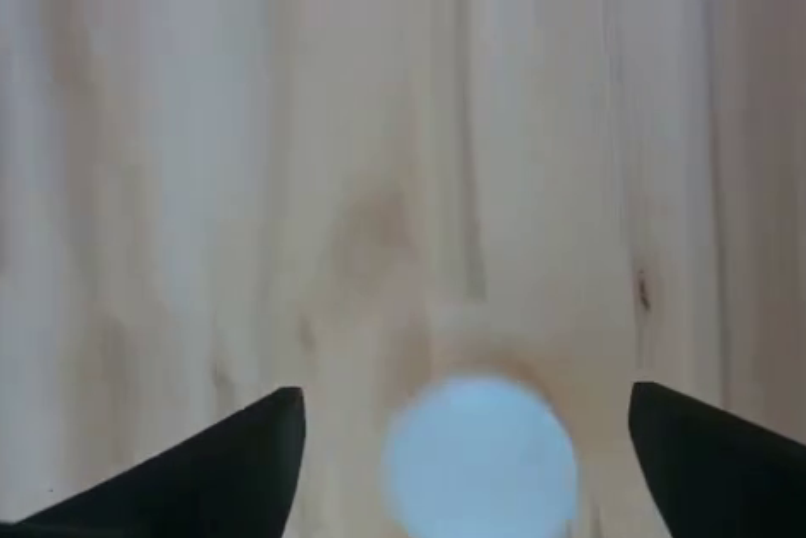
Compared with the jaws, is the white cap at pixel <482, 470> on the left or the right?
right
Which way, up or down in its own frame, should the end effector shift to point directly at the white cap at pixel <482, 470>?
down
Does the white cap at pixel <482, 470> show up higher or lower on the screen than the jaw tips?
lower
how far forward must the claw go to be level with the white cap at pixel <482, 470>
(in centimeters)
7.0
